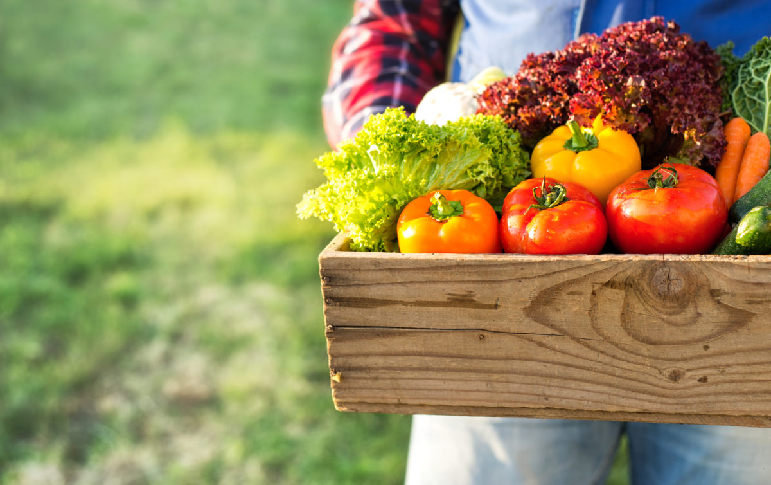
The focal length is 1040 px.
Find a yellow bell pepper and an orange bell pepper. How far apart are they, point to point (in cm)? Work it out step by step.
Yellow bell pepper: at (587, 157), depth ≈ 85.0 cm
Orange bell pepper: at (448, 224), depth ≈ 78.9 cm
Offset in the image plane ≈ 13.0 cm
Depth offset = 85.0 - 78.9 = 6.1 cm
Total distance = √(offset in the image plane² + depth offset²) = √(13.0² + 6.1²) = 14.4 cm
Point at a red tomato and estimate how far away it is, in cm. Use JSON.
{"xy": [667, 211], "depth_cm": 77.5}
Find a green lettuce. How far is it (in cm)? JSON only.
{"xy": [410, 170], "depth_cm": 85.1}
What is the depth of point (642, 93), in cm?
84.7
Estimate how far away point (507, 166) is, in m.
0.874
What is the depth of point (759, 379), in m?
0.750
